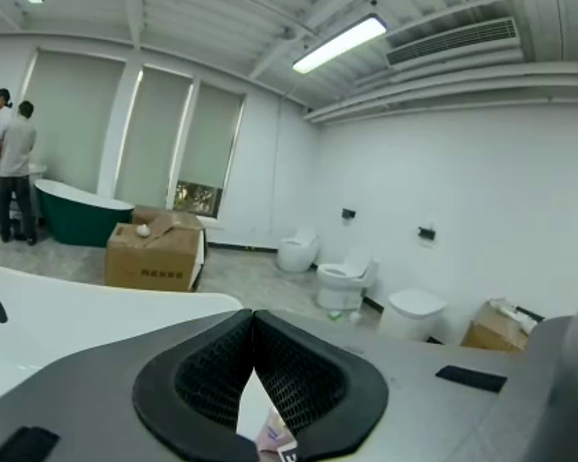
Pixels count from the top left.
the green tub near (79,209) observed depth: 1.44 metres
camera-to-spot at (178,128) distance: 2.42 metres
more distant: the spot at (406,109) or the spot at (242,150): the spot at (242,150)
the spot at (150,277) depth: 1.41 metres
